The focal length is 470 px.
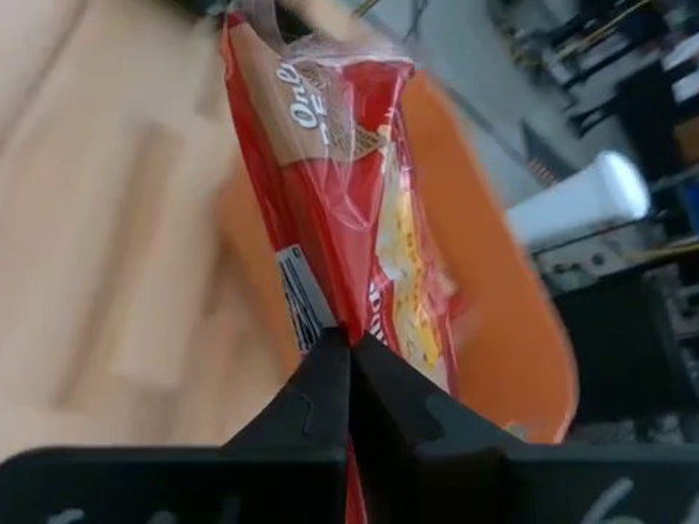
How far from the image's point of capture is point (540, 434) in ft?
1.07

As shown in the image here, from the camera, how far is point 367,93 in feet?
0.45

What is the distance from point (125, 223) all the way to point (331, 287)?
22.7 centimetres

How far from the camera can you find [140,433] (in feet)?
0.82

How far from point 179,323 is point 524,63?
4665 mm

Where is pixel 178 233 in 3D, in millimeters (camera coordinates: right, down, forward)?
(-115, -19, 307)

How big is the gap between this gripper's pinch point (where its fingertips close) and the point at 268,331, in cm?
22.7

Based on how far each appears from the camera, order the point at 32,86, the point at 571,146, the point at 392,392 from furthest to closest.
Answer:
the point at 571,146 → the point at 32,86 → the point at 392,392

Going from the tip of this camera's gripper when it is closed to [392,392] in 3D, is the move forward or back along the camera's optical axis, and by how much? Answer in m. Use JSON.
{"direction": "back", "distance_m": 0.035}

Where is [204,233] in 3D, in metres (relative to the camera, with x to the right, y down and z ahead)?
(-0.101, -0.020, 0.322)

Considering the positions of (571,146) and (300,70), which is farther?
(571,146)

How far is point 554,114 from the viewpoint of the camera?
4388mm

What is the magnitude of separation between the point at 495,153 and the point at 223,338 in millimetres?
3095

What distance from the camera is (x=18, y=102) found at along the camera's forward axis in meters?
0.26

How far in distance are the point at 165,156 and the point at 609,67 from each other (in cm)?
515.9

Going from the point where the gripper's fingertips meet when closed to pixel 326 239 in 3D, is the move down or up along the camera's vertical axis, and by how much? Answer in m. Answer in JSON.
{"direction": "up", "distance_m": 0.024}

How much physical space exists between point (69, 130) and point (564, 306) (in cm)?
250.6

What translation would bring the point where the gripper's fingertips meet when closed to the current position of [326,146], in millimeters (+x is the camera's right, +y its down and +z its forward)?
(-6, -47, 6)

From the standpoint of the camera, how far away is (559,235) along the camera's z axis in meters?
2.67

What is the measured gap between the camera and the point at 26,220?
0.795ft

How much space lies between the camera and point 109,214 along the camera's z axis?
0.910 ft

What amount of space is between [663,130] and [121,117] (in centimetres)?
556.7

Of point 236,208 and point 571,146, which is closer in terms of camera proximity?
point 236,208

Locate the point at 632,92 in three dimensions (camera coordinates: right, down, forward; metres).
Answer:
(2.675, -1.611, 4.735)

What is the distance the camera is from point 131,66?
325 millimetres

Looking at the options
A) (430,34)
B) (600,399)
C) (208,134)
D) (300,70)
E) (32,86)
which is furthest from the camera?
(430,34)
